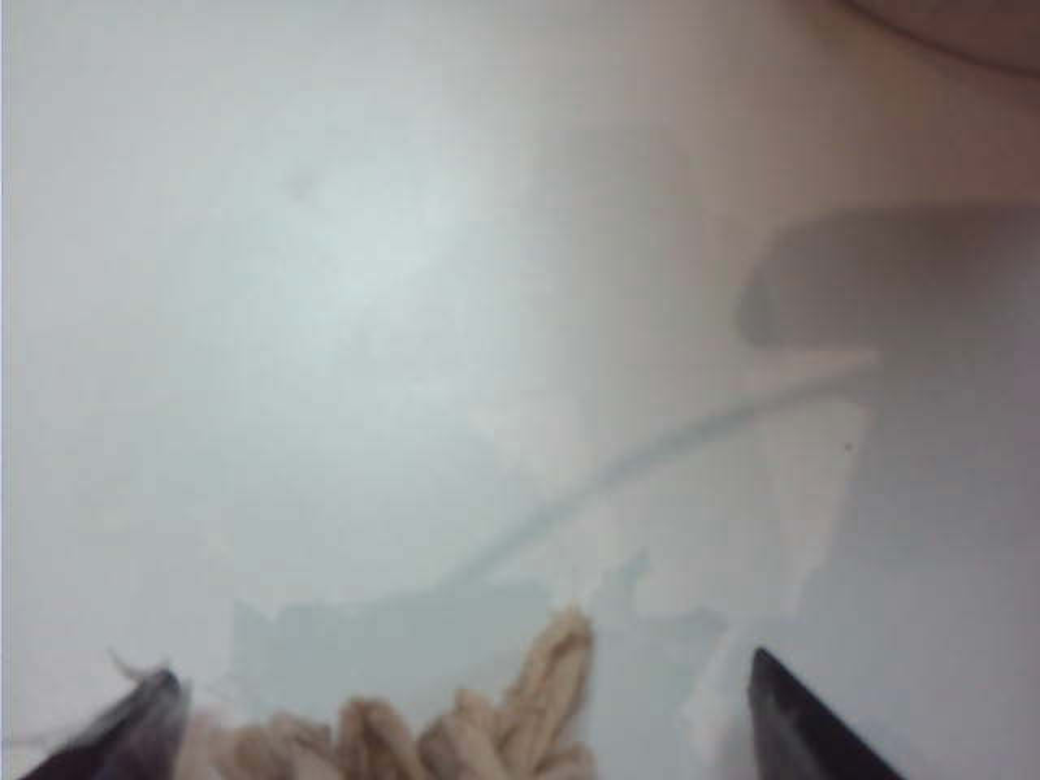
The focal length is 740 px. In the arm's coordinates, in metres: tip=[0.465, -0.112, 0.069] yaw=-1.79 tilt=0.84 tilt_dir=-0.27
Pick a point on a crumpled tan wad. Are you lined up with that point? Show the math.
Crumpled tan wad: pixel (473, 722)
Going straight down, the gripper lands at: (466, 678)
Gap right in the picture ≈ 0.002 m
Gap up in the picture ≈ -0.007 m
Picture right, in the arm's axes = (cos(yaw), sin(yaw)) = (cos(-1.79), sin(-1.79)) = (-0.217, -0.976)
Picture up, in the arm's axes = (-sin(yaw), cos(yaw)) = (0.976, -0.217)
Move = gap right · picture right + gap up · picture up = 0.002 · (-0.217, -0.976) + (-0.007) · (0.976, -0.217) = (-0.007, 0.000) m
New position = tip + move = (0.465, -0.112) + (-0.007, 0.000) = (0.458, -0.112) m
Length of the move = √((-0.007)² + 0.000²) = 0.007 m
Lined up (within 0.02 m)? 0.007 < 0.02, so yes
